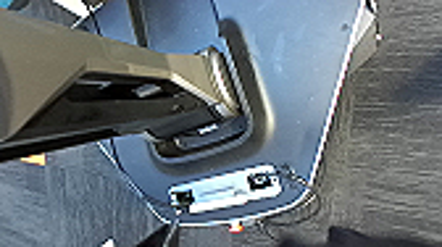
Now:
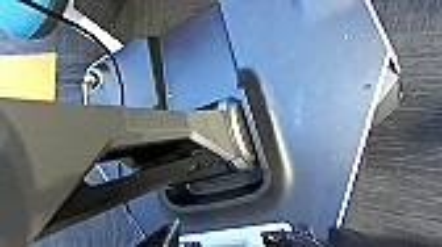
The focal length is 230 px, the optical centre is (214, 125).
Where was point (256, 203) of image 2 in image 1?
[241, 148]
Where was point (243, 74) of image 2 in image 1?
[224, 24]
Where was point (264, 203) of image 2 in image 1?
[248, 148]
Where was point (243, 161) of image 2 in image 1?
[227, 108]
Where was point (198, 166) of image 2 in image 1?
[180, 107]
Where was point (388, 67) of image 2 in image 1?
[364, 6]
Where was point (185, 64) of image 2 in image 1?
[167, 20]
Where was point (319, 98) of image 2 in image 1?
[299, 43]
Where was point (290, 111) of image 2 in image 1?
[271, 58]
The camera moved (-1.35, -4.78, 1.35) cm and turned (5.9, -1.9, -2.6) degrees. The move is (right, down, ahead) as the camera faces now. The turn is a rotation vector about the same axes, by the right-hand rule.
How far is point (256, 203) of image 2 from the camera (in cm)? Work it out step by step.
Match in image 1: (241, 148)
Lens distortion: small
Without the rotation = (241, 148) rotated by (-5.9, 1.9, 2.6) degrees = (248, 174)
Disparity in y = 174 - 203 = -29 px
Pixels from centre = 174 - 125 = 49 px
Depth = (focal length * move down - pixels from centre * move ahead) / disparity = (230 * (-4.78) - 49 * 1.35) / (-29) = (-1099.4 - 66.15) / (-29) = -1165.55 / (-29) = 40.2 cm
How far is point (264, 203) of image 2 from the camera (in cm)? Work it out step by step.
Match in image 1: (248, 148)
Lens distortion: small
Without the rotation = (248, 148) rotated by (-5.9, 1.9, 2.6) degrees = (255, 174)
Disparity in y = 174 - 203 = -29 px
Pixels from centre = 174 - 125 = 49 px
Depth = (focal length * move down - pixels from centre * move ahead) / disparity = (230 * (-4.78) - 49 * 1.35) / (-29) = (-1099.4 - 66.15) / (-29) = -1165.55 / (-29) = 40.2 cm
